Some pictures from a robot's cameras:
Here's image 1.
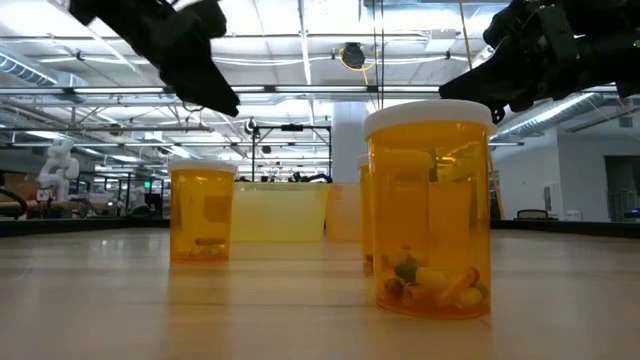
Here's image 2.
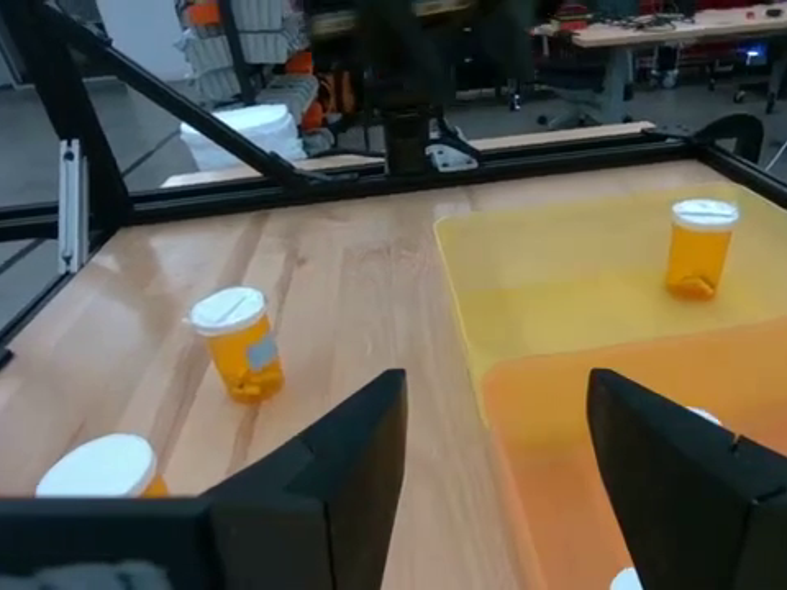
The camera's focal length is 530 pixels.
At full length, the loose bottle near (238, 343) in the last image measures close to 7.7 centimeters.
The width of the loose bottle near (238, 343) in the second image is 4.3 centimeters.
